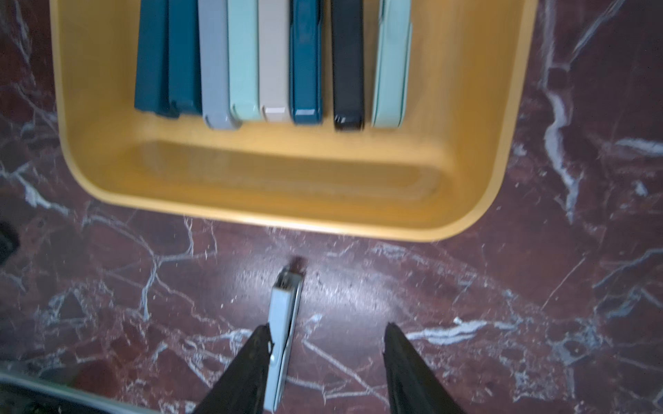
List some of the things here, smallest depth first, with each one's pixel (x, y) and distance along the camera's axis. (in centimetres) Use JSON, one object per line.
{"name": "light blue stapler", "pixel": [395, 30], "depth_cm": 18.5}
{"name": "dark blue stapler", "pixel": [306, 107], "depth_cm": 20.1}
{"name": "light blue stapler", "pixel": [213, 19], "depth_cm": 20.3}
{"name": "dark blue stapler", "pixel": [185, 89], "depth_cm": 21.5}
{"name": "dark blue stapler", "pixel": [151, 94], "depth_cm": 21.9}
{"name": "yellow plastic bin", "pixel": [431, 177], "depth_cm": 22.6}

